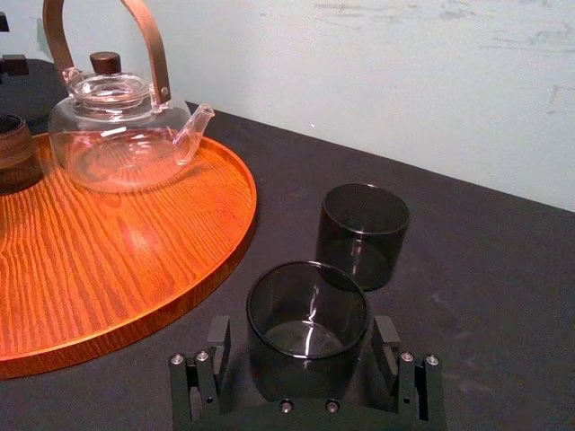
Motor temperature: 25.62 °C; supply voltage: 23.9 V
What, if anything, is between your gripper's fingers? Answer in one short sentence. A dark, see-through cup is between my gripper's fingers.
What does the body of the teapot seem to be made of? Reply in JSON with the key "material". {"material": "clear glass"}
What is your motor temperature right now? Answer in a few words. 25.62 °C
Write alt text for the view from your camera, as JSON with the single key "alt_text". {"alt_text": "A robot gripper at a dark cup on a black table, with another dark cup, a round wooden tray and a clear teapot nearby."}
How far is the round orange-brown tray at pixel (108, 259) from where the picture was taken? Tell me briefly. 28.5 centimeters or so.
